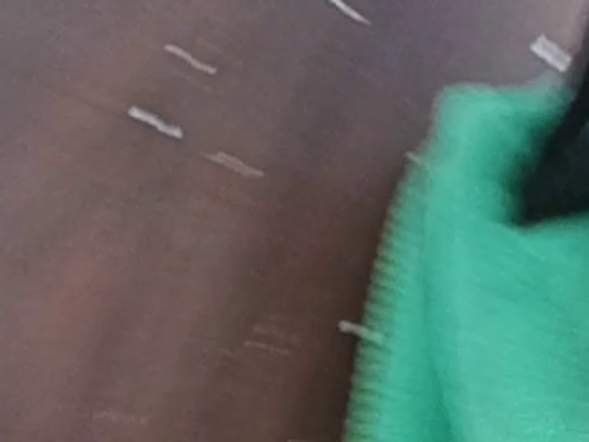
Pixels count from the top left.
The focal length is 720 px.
- What's the distance to point (228, 241) from the camera position?
1: 98mm 2: 186mm
- 2
- Along the optical axis, what's the offset from point (470, 247) to point (292, 183)?
1: 19mm 2: 34mm 3: 61mm
- 2
- Identify the one closer to the camera: point (587, 117) or point (15, 353).
1: point (15, 353) 2: point (587, 117)
- 2
- Tell me the distance from the viewpoint to point (62, 336).
1: 173mm 2: 253mm 3: 369mm
- 1
- What distance is point (473, 109) from the camera at?
1: 175mm 2: 90mm
- 1
